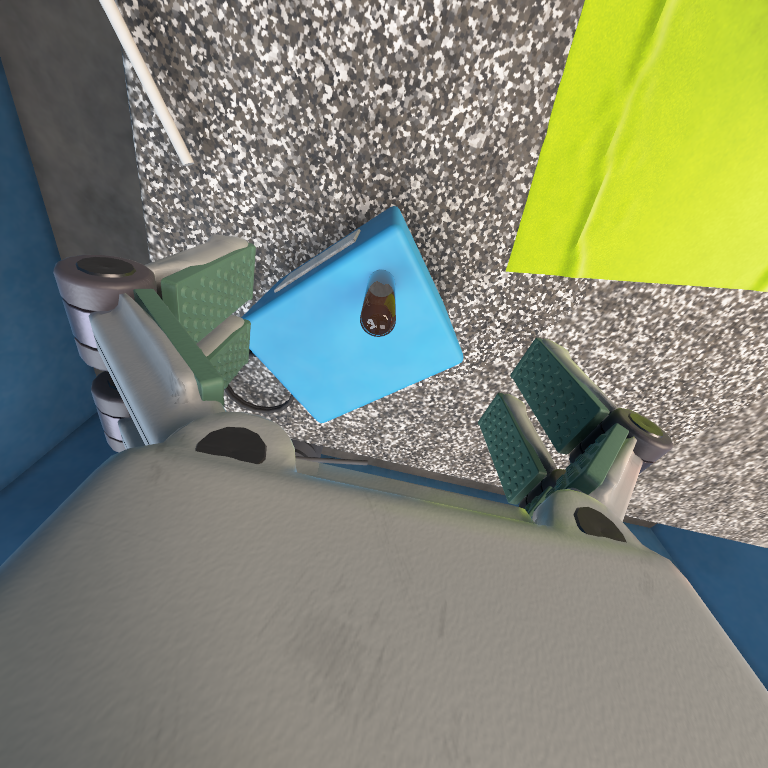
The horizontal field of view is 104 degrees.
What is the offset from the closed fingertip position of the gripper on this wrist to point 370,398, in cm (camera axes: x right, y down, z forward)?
(-1.6, 3.1, 21.0)

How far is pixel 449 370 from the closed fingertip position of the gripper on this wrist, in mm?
391

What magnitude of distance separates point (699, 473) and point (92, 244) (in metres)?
1.981

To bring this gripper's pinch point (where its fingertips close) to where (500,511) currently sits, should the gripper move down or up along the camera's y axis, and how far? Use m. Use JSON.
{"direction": "down", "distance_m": 0.036}

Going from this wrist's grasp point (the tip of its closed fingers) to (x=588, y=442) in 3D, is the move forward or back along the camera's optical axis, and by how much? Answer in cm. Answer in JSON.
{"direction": "back", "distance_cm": 3.6}

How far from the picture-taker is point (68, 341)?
1295 millimetres

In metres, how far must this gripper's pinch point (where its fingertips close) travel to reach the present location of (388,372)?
0.189

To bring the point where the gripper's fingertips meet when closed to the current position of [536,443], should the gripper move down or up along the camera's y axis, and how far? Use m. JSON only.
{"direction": "down", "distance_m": 0.038}

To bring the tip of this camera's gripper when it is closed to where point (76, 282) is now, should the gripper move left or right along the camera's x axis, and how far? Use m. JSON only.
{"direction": "left", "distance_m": 0.059}

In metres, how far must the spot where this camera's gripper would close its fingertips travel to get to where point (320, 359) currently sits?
0.194

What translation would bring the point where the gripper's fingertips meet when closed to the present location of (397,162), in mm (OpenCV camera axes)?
(14, -238, 214)

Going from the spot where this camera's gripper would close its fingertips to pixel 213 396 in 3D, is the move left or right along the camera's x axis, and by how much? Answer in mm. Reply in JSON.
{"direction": "left", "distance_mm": 29}

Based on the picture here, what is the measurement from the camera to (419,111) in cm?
31.6

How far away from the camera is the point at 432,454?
62.6 cm

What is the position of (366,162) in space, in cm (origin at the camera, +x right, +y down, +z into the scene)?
(-2.0, -25.3, 34.3)

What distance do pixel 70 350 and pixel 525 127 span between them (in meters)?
1.828

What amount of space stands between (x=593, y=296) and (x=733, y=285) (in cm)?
18.3

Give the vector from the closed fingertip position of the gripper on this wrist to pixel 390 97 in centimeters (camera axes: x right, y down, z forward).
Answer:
(0.6, -28.2, 18.2)

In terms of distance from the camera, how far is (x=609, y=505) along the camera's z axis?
0.061 metres

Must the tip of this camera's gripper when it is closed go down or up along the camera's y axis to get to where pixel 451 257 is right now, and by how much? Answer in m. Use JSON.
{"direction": "up", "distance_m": 0.154}
